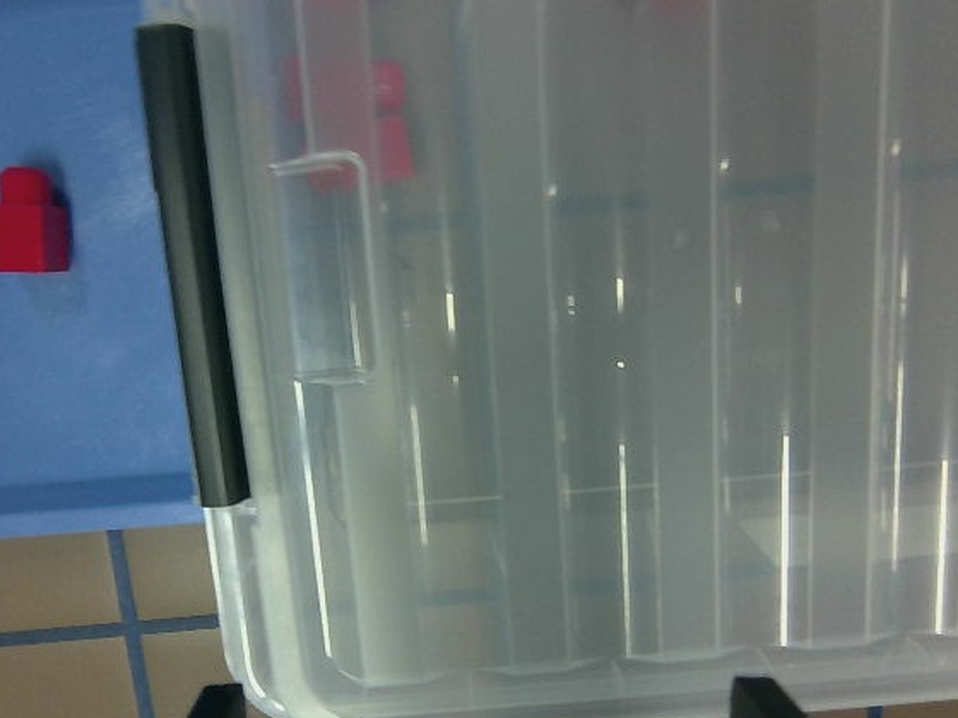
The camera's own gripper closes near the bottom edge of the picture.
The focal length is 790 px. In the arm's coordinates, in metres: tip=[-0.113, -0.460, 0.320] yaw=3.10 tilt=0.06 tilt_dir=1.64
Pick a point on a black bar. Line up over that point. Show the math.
Black bar: pixel (192, 276)
Going straight down, the gripper lands at: (442, 415)
Error right in the image ~ -0.094 m
Error up in the image ~ 0.085 m
Image right, in the arm's axes = (cos(yaw), sin(yaw)) = (cos(3.10), sin(3.10)) = (-0.999, 0.042)
Image up, in the arm's axes = (-sin(yaw), cos(yaw)) = (-0.042, -0.999)
Move = error right * image right + error up * image up = -0.094 * (-0.999, 0.042) + 0.085 * (-0.042, -0.999) = (0.090, -0.089) m
Target = tip + move = (-0.113, -0.460) + (0.090, -0.089) = (-0.023, -0.549) m
Distance to move = sqrt(0.090**2 + (-0.089)**2) = 0.127 m
Lined up already (within 0.02 m)? 0.127 >= 0.02, so no
